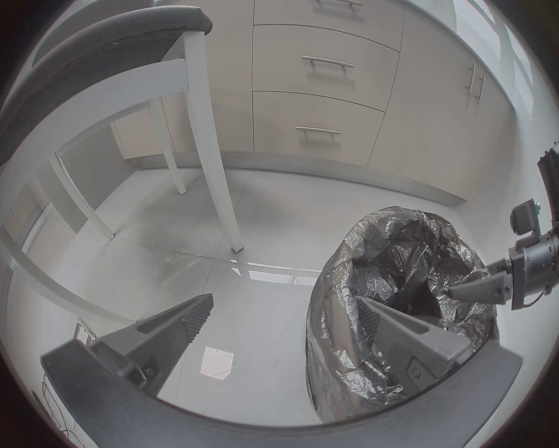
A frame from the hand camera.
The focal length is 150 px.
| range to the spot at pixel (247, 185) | 59.0 centimeters |
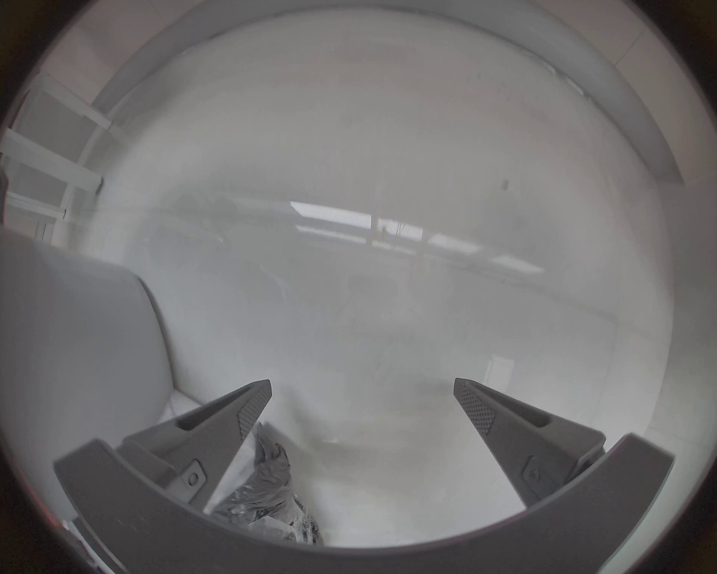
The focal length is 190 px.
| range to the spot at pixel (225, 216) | 11.5 centimeters |
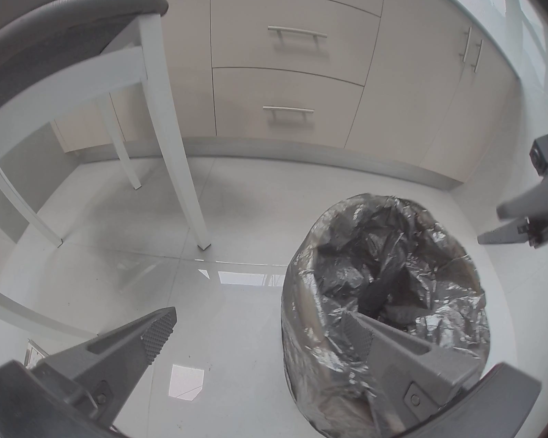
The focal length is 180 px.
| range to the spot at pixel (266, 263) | 40.2 centimeters |
